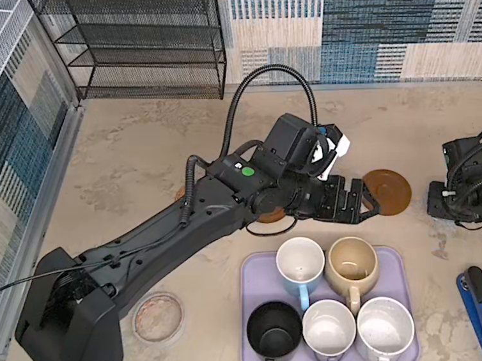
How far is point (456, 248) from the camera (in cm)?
95.6
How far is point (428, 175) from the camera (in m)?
1.056
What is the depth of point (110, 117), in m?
1.192
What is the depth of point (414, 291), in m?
0.896
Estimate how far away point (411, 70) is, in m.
1.241
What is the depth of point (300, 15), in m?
1.111
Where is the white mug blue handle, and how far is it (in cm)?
(298, 261), 88.8 cm
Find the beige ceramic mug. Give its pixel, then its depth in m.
(351, 267), 0.914 m
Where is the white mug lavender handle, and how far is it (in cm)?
(329, 327), 83.7 cm
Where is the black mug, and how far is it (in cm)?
(274, 327), 84.1 cm
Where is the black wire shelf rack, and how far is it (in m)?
(147, 30), 1.133 m
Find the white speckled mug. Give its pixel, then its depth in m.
(385, 324), 0.844 m
